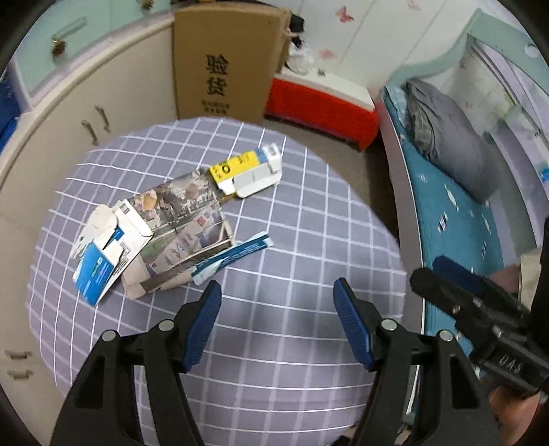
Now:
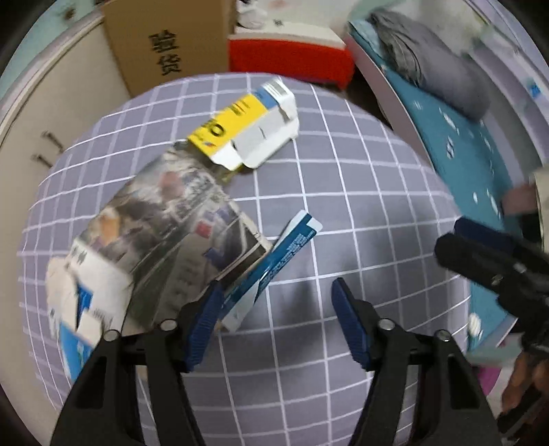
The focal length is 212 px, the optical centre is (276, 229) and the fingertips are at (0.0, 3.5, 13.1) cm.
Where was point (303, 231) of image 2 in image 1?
[259, 242]
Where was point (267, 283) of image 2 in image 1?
[226, 264]
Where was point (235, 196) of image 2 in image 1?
[226, 211]
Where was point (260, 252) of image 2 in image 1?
[228, 245]
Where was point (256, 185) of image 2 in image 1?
[241, 208]
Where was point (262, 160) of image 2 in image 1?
[249, 194]
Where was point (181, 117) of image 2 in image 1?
[209, 149]
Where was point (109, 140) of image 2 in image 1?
[157, 145]
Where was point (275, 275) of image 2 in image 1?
[233, 262]
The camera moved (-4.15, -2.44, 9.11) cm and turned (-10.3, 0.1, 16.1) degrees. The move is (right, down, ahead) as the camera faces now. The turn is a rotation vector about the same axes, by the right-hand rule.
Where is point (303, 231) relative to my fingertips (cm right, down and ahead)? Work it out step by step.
In image 1: (259, 242)
Lens distortion: small
With the camera's turn undone = (259, 242) rotated by (10.3, -0.1, -16.1) degrees = (258, 209)
Parallax in x = 258 - 303 = -45 px
Pixels from centre = 258 - 276 = -18 px
Depth = (focal length * move right - pixels from centre * move ahead) / parallax = (212 * (-4.15) - (-18) * 9.11) / (-45) = (-879.8 - (-163.98)) / (-45) = -715.82 / (-45) = 15.9 cm
Right of the camera = (x - centre x) * depth / focal length = (303 - 276) * 15.9 / 212 = 2.0 cm
Down from the camera = (y - centre y) * depth / focal length = (231 - 229) * 15.9 / 212 = 0.1 cm
Offset = (right, down, depth) - fingertips = (2.0, 0.1, 15.9) - (0.0, 3.5, 13.1) = (2.0, -3.4, 2.8) cm
Between the fingers? no
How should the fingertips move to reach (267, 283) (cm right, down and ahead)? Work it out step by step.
In image 1: (226, 264)
Lens distortion: small
With the camera's turn undone = (226, 264) rotated by (10.3, -0.1, -16.1) degrees = (233, 238)
Parallax in y = 238 - 283 = -45 px
Pixels from centre = 238 - 229 = 9 px
Depth = (focal length * move down - pixels from centre * move ahead) / parallax = (212 * (-2.44) - 9 * 9.11) / (-45) = (-517.28 - 81.99) / (-45) = -599.27 / (-45) = 13.3 cm
Right of the camera = (x - centre x) * depth / focal length = (267 - 276) * 13.3 / 212 = -0.6 cm
Down from the camera = (y - centre y) * depth / focal length = (283 - 229) * 13.3 / 212 = 3.4 cm
Offset = (right, down, depth) - fingertips = (-0.6, 3.4, 13.3) - (0.0, 3.5, 13.1) = (-0.6, -0.1, 0.2) cm
Between the fingers? yes
